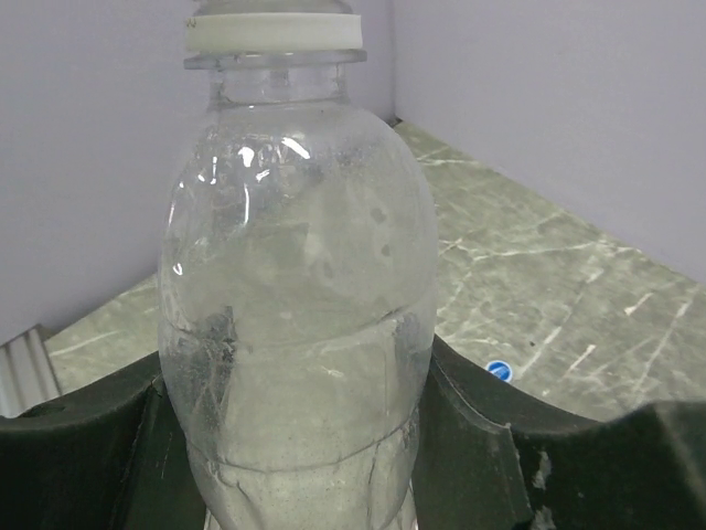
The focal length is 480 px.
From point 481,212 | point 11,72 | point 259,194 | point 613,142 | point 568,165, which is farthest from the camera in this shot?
point 481,212

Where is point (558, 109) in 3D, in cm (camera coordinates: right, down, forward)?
(26.8, -20.3, 63.4)

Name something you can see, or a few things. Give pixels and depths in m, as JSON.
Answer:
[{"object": "bottle", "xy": [298, 331], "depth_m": 0.077}]

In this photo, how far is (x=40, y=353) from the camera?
0.663 meters

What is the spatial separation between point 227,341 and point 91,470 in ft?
0.084

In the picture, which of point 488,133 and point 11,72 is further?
point 488,133

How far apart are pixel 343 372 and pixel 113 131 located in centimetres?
64.6

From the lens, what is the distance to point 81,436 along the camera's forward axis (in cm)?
5.9

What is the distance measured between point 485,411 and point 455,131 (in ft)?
2.614

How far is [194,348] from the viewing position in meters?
0.079

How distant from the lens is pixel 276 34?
7.3 cm

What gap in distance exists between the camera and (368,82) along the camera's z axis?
2.773 ft

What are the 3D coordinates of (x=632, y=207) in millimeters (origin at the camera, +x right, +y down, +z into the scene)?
(357, -74, 623)

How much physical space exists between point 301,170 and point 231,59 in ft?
0.072

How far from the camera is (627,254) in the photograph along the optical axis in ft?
2.103

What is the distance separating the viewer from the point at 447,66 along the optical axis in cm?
75.6

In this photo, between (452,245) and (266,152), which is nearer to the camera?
(266,152)

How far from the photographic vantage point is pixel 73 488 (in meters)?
0.057
